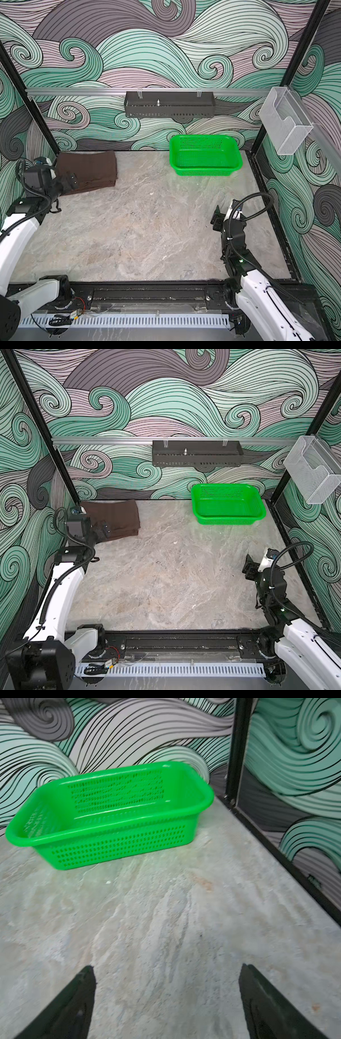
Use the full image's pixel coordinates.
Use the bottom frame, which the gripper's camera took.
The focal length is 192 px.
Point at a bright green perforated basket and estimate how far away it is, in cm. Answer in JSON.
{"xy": [116, 842], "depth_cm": 35.5}
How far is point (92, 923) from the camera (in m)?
0.298
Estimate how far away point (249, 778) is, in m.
0.515
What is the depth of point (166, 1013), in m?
0.211
